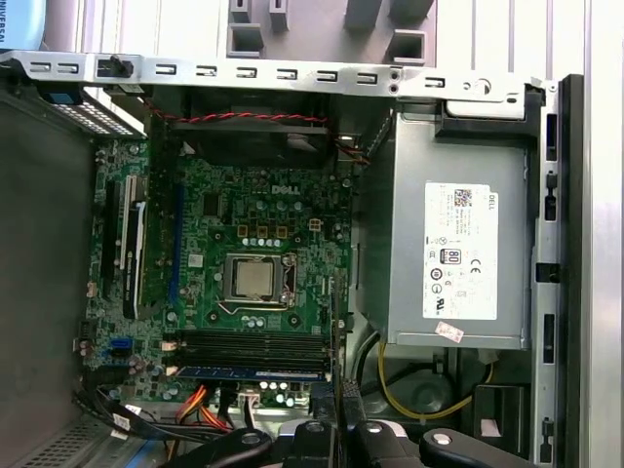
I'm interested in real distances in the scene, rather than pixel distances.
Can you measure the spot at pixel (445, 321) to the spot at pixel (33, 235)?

That's roughly 29.9 cm.

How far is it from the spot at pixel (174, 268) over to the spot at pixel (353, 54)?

I'd say 27.0 cm.

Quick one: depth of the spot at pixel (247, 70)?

The camera is 20.9 cm from the spot at pixel (247, 70).

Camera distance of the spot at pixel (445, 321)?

21.9 cm.

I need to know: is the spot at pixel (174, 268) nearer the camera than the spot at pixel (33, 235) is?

no

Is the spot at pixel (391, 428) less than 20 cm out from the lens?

yes

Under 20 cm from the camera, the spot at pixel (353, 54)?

no

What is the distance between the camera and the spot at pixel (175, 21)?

Close to 39.3 cm.

